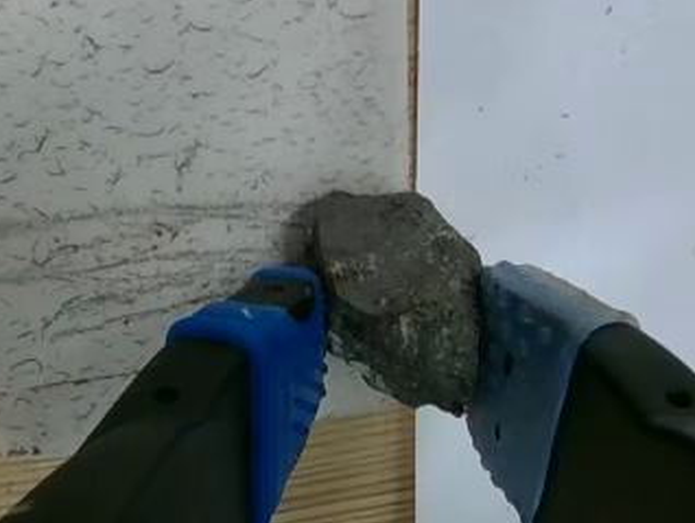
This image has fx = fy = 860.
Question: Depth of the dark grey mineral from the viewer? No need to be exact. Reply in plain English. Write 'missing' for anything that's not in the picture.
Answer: 120 millimeters.

